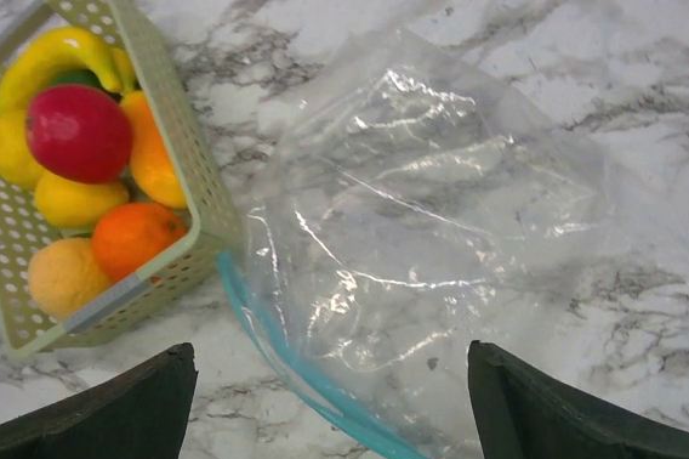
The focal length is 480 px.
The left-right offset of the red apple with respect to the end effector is 197 millimeters left.
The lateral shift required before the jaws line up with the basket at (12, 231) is 311 millimeters left.
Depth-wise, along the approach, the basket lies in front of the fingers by 250 millimeters.
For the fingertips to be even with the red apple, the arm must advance 242 millimeters.
